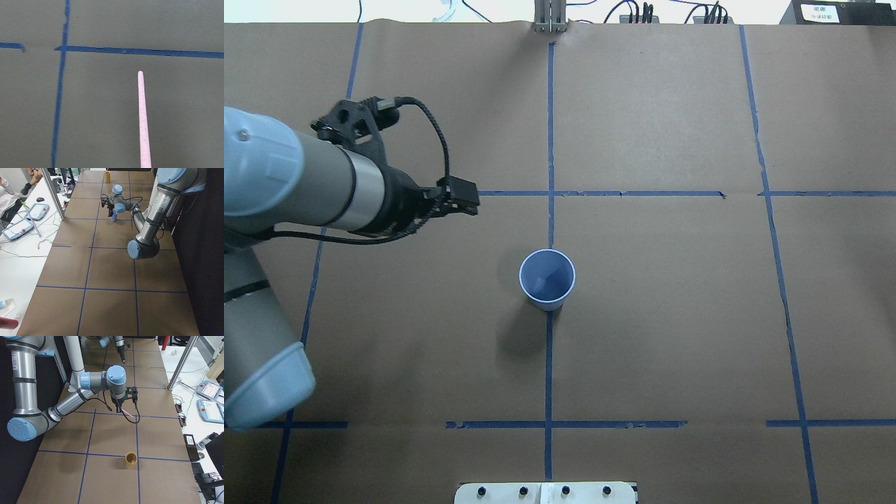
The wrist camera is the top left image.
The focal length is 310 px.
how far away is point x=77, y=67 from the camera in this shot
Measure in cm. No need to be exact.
56
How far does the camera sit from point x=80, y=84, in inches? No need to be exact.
22
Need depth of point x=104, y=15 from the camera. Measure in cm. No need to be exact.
56
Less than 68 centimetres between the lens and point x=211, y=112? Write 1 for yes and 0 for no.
1
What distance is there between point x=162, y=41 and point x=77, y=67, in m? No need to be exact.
0.16
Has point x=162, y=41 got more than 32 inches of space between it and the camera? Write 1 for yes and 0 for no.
0
